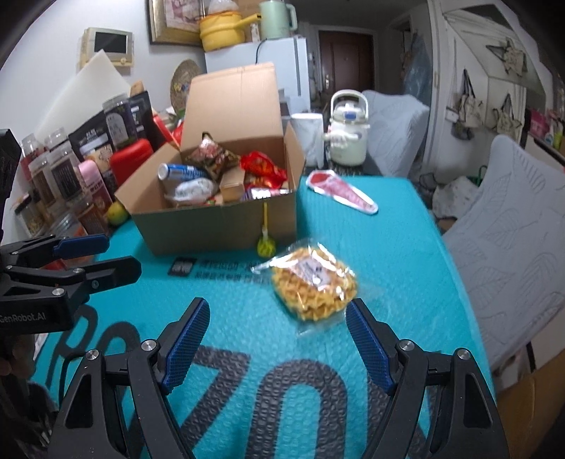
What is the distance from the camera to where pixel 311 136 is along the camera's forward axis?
1.545 ft

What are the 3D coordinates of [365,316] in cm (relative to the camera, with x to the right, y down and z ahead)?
(4.3, 3.7, 9.6)

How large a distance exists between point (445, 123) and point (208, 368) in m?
2.126

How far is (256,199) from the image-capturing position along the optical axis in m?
0.245

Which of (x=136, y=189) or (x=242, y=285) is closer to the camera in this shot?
(x=242, y=285)

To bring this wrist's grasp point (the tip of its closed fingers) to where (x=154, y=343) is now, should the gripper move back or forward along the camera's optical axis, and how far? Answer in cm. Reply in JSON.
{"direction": "back", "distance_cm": 5.6}

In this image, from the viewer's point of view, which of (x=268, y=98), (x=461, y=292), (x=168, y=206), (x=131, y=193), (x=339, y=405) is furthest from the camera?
(x=268, y=98)

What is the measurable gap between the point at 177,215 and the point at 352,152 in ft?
1.367

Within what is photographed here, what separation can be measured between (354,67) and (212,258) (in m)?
3.991

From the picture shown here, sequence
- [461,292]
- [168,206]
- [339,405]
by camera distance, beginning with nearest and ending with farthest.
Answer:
1. [339,405]
2. [461,292]
3. [168,206]

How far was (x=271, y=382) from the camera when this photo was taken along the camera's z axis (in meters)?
0.170

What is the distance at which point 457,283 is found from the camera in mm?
207

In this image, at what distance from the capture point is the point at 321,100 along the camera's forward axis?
131.0 cm

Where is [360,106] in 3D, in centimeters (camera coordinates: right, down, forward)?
(19.8, -32.4, 42.4)

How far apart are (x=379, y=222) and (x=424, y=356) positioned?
28.4 centimetres

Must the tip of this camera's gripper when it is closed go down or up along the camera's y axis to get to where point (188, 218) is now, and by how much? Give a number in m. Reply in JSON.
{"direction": "up", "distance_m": 0.065}

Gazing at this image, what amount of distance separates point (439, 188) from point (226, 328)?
5.735ft

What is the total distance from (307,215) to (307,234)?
0.154 feet

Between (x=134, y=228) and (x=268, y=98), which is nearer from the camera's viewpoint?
(x=134, y=228)

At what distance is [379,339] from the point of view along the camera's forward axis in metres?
0.078

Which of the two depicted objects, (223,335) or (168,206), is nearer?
(223,335)

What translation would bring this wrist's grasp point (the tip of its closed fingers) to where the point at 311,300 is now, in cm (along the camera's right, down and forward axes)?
(3.3, 2.3, 8.1)

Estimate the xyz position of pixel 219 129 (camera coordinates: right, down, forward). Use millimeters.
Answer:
(-128, -242, 418)

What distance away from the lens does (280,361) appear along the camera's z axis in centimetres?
18.6

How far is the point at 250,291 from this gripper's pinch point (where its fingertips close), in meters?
0.130

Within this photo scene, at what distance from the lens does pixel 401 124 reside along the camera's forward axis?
1.624ft

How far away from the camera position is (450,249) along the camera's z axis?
0.455 m
